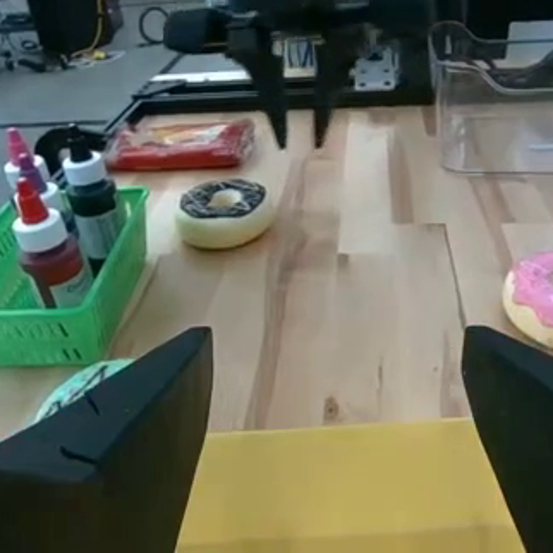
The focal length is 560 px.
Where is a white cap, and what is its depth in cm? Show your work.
Location: (43, 236)
Edges: (16, 239), (63, 224)
Apparent size = sqrt((63 - 16)**2 + (239 - 224)**2) = 49 px
Real size ~ 2.7 cm
Depth = focal length * real size / apparent size = 560 * 2.7 / 49 = 30.9 cm
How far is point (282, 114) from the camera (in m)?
0.415
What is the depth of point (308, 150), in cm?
60.3
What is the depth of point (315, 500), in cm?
24.2
